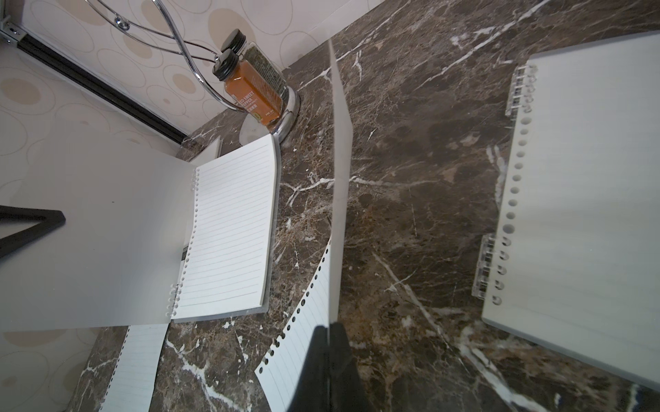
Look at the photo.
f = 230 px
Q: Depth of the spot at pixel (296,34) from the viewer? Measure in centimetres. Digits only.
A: 49.7
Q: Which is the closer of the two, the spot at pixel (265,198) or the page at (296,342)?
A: page at (296,342)
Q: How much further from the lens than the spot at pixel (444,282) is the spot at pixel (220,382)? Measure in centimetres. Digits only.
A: 9.2
